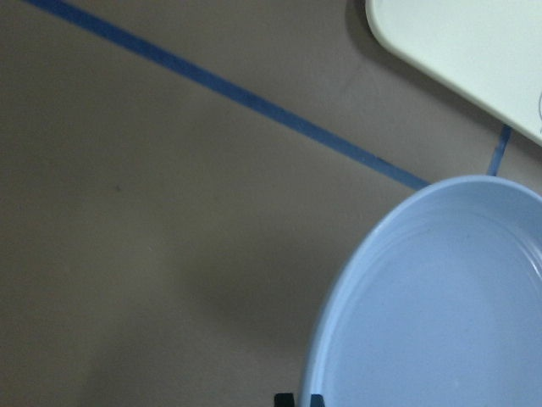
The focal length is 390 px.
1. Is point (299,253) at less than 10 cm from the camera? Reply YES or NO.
NO
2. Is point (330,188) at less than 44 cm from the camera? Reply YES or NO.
YES
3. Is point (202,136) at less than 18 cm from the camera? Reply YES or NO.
NO
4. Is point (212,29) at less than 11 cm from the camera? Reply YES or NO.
NO
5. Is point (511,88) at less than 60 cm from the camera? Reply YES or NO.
YES
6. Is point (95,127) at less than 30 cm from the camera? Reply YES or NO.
YES
